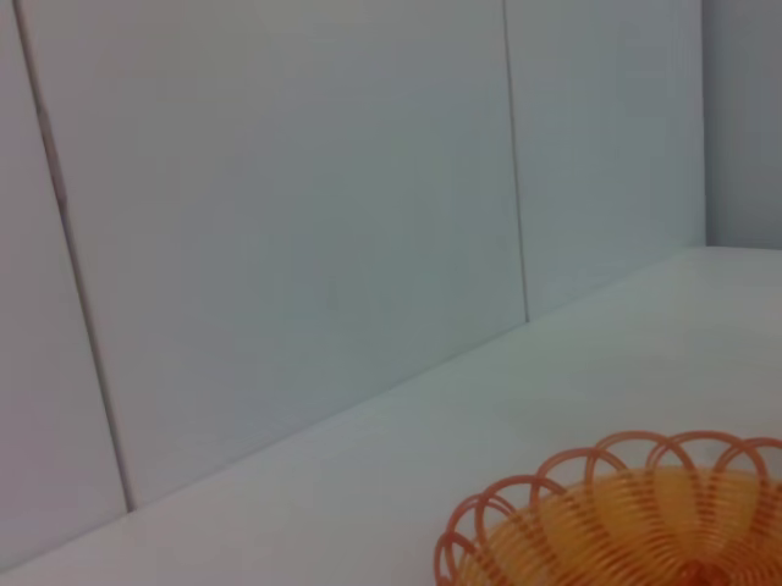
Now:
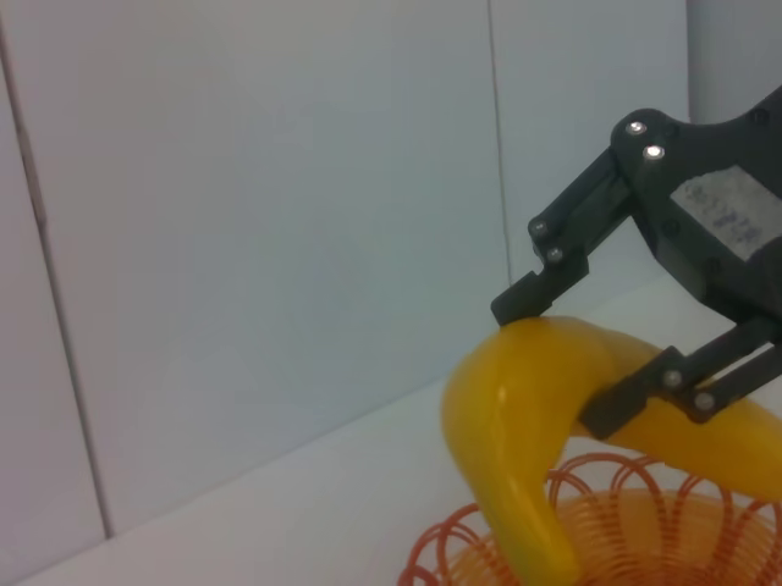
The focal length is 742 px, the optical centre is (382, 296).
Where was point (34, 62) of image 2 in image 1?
[53, 41]
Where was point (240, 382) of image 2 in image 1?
[257, 361]
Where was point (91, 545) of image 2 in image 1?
[111, 518]
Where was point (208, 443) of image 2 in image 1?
[226, 421]
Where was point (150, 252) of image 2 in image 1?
[169, 231]
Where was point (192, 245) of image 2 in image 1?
[209, 225]
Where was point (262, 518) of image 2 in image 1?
[280, 493]
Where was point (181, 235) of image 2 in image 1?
[198, 214]
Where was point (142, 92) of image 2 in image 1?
[159, 71]
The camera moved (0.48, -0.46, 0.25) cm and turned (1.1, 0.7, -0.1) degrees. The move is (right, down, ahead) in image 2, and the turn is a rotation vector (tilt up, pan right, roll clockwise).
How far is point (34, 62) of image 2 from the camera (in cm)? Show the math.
Match in image 1: (53, 41)
Lens distortion: small
With the camera's turn undone = (53, 41) rotated by (-1.1, -0.7, 0.1) degrees = (45, 55)
Shift in x = 45 - 34 = 11 px
Pixels from centre = 45 - 382 = -337 px
Depth = (focal length * move right - pixels from centre * move ahead) / shift = (742 * 0.48 - (-337) * 0.25) / 11 = (356.16 - (-84.25)) / 11 = 440.41 / 11 = 40.0 cm
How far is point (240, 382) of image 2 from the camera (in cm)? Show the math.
Match in image 1: (257, 361)
Lens distortion: small
With the camera's turn undone = (257, 361) rotated by (-1.1, -0.7, 0.1) degrees = (247, 375)
Shift in x = 247 - 240 = 7 px, too small to triangulate
Depth by eye: about 51.1 cm
